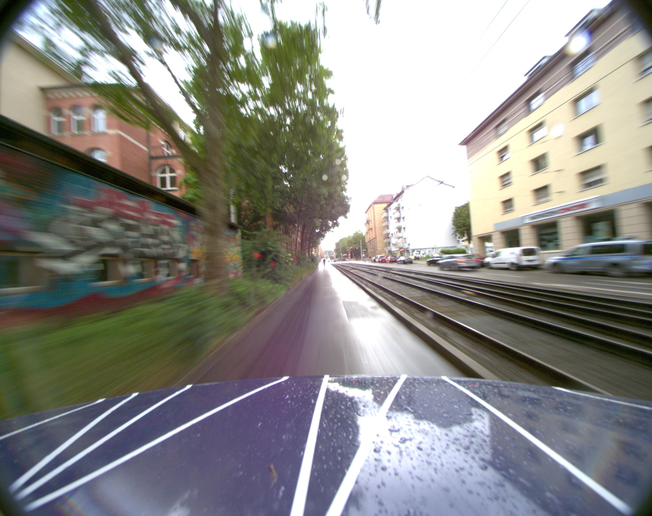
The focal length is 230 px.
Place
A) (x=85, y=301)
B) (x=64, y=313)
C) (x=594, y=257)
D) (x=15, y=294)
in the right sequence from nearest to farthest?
(x=15, y=294) < (x=64, y=313) < (x=85, y=301) < (x=594, y=257)

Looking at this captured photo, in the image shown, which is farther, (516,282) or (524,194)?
(524,194)

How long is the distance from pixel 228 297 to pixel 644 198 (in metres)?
23.3

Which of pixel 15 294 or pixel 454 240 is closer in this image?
pixel 15 294

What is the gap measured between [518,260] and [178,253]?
2196 cm

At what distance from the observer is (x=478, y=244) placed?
2914 centimetres

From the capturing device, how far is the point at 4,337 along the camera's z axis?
15.3ft

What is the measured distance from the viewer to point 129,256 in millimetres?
7648

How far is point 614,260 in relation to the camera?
11.3m

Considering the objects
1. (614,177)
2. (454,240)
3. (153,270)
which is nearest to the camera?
(153,270)

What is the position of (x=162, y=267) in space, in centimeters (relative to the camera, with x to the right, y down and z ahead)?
(-651, 27, 904)

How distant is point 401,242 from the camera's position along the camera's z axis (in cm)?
6010

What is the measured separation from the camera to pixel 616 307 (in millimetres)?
5787

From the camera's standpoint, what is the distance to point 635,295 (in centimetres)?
719

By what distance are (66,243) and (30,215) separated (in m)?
0.89

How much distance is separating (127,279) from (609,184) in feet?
89.4

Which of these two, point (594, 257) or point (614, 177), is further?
point (614, 177)

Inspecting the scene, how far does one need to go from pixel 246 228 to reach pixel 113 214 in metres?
15.6

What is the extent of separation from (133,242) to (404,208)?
189 feet

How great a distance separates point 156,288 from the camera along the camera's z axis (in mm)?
8798

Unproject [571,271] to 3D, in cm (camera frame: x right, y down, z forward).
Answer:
(1552, 70, 1457)

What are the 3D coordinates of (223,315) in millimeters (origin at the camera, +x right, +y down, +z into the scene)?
(-2376, 1255, 5241)

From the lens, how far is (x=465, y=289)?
9524 millimetres
